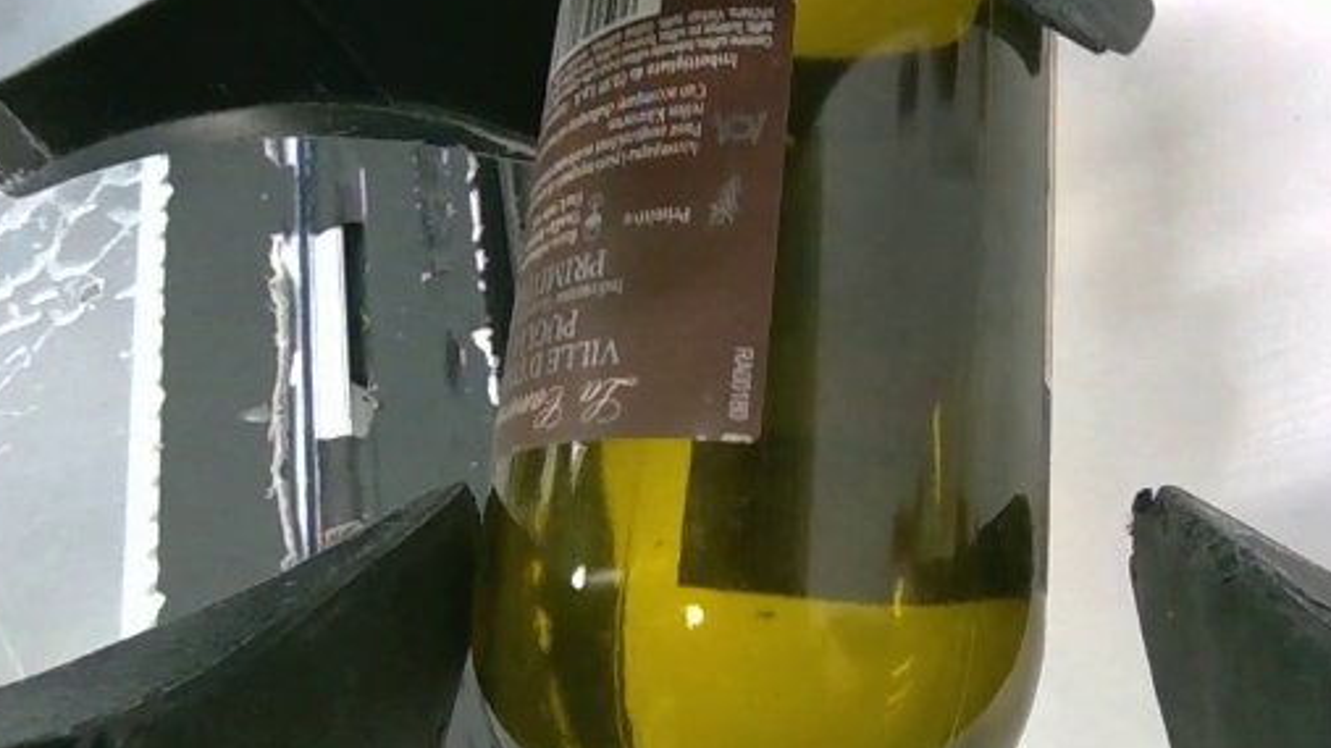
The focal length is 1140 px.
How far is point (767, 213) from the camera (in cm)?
12.7
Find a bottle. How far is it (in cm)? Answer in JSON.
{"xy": [762, 594], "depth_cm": 11.4}
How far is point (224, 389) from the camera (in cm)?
33.3
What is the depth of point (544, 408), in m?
0.130
